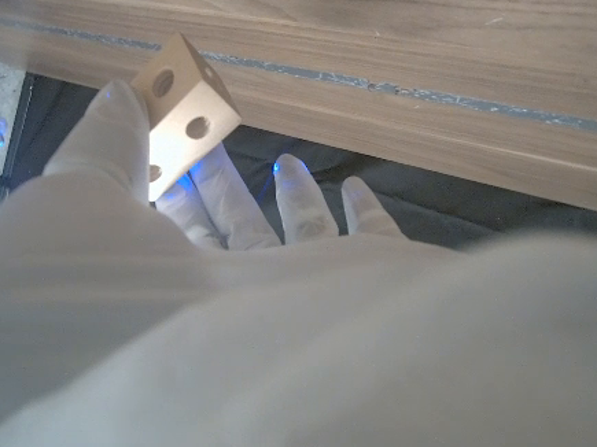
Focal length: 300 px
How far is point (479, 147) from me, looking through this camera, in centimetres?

approx. 38.4 cm

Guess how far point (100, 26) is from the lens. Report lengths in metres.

approx. 0.318 m

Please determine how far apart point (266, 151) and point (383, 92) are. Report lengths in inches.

approx. 12.3 in

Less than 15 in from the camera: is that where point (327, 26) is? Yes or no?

yes

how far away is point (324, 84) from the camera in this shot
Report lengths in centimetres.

approx. 32.1 cm

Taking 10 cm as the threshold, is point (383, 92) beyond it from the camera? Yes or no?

yes

